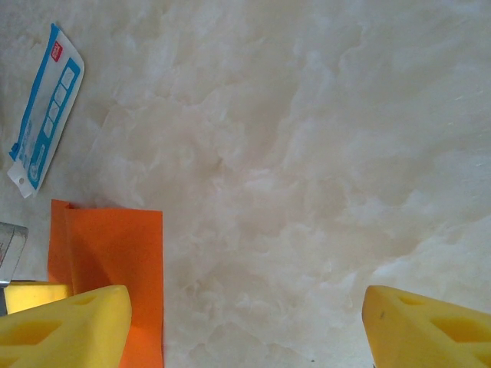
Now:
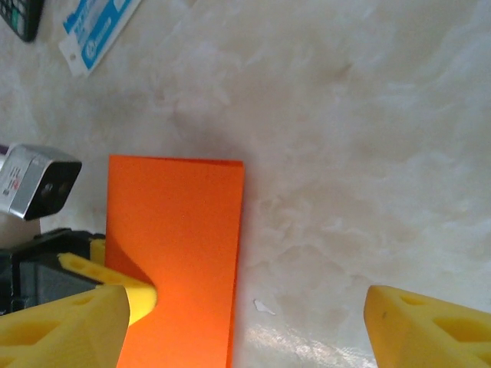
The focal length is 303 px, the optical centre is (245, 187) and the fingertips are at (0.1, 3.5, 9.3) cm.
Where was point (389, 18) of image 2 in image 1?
[237, 119]
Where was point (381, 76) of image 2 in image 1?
[244, 165]
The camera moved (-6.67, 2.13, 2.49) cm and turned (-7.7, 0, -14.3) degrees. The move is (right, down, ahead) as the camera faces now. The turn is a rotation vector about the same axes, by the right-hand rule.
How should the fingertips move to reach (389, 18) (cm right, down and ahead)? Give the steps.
In image 1: (237, 119)
Lens distortion: small
With the camera's turn undone = (237, 119) rotated by (7.7, 0, 14.3) degrees = (260, 75)
Parallax in x = 260 - 389 = -129 px
Pixels from centre = 260 - 245 = 15 px
Depth = (focal length · move right - pixels from centre · move ahead) / parallax = (303 · (-6.67) - 15 · 2.49) / (-129) = (-2021.01 - 37.35) / (-129) = -2058.36 / (-129) = 16.0 cm
Right of the camera ≈ 7.7 cm
Down from the camera ≈ -9.1 cm
Offset = (right, down, depth) - fingertips = (7.7, -9.1, 16.0) - (0.1, 3.5, 9.3) = (7.6, -12.6, 6.7) cm
Would closing now pinch that exact spot? no
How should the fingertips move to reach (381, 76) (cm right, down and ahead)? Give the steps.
In image 1: (244, 165)
Lens distortion: small
With the camera's turn undone = (244, 165) rotated by (7.7, 0, 14.3) degrees = (255, 124)
Parallax in x = 255 - 381 = -126 px
Pixels from centre = 255 - 245 = 10 px
Depth = (focal length · move right - pixels from centre · move ahead) / parallax = (303 · (-6.67) - 10 · 2.49) / (-126) = (-2021.01 - 24.9) / (-126) = -2045.91 / (-126) = 16.2 cm
Right of the camera = (x - centre x) · depth / focal length = (381 - 245) · 16.2 / 303 = 7.3 cm
Down from the camera = (y - centre y) · depth / focal length = (76 - 187) · 16.2 / 303 = -5.9 cm
Offset = (right, down, depth) - fingertips = (7.3, -5.9, 16.2) - (0.1, 3.5, 9.3) = (7.2, -9.4, 6.9) cm
Would closing now pinch that exact spot? no
